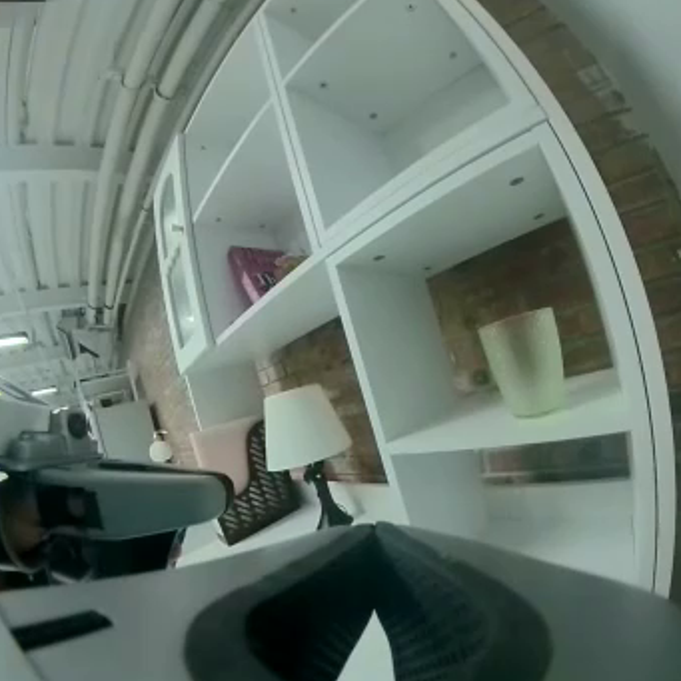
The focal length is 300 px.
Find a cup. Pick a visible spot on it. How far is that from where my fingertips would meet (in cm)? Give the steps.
Where the fingertips would meet: at (358, 519), depth: about 10.7 cm
Cup: at (524, 364), depth: about 26.4 cm
Forward = object depth - fingertip depth = 26.4 - 10.7 = 15.7 cm
Right of the fingertips: about 14.3 cm
Down from the fingertips: about -6.5 cm
Straight-line distance = sqrt(forward^2 + right^2 + down^2) = sqrt(15.7^2 + 14.3^2 + (-6.5)^2) = 22.2 cm
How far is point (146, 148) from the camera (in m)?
1.05
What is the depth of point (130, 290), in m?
2.35
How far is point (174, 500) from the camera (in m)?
0.12
